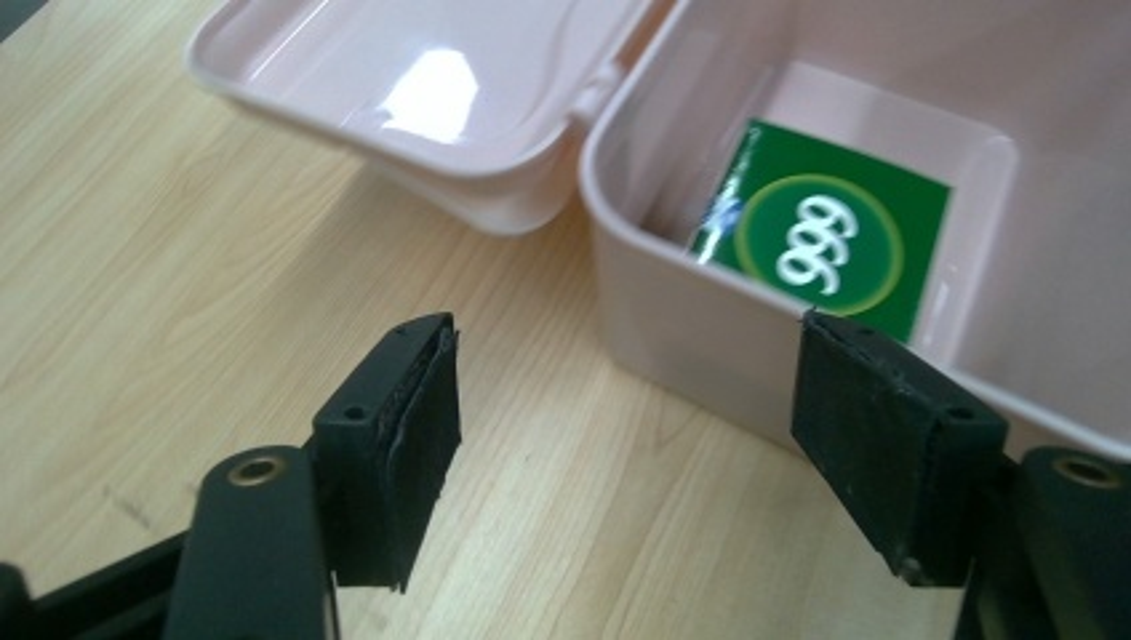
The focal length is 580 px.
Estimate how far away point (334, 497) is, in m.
0.070
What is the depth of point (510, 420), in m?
0.258
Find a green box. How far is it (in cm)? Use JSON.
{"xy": [822, 220], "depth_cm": 19.3}
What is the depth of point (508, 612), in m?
0.230
